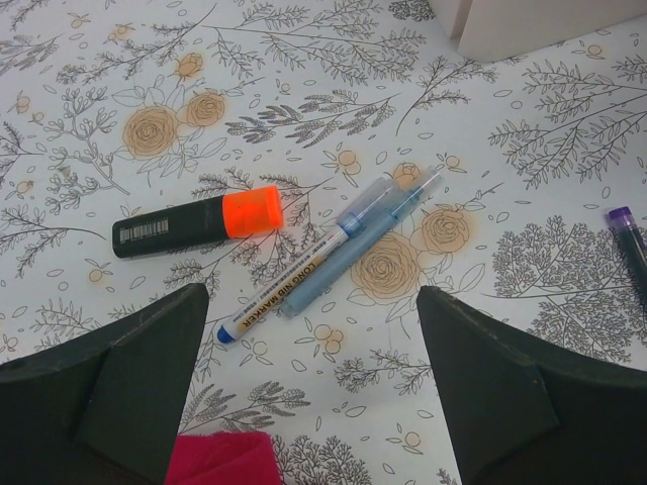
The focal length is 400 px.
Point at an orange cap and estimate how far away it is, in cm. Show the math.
Position in the image: (253, 212)
Edges: (224, 218), (280, 207)
Size in pixels = sqrt((280 - 224)^2 + (218 - 207)^2) = 57 px
Physical size ≈ 3.3 cm
Depth = focal length * physical size / size in pixels = 400 * 3.3 / 57 = 23.2 cm
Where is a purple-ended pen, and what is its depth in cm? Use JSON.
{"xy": [629, 243], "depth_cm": 20.9}
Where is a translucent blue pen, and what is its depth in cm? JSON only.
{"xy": [368, 237], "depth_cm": 22.3}
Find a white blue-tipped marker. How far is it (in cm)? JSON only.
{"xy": [288, 288], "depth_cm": 22.3}
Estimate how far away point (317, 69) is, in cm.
26.6
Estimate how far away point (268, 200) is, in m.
0.23
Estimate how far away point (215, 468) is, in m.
0.20
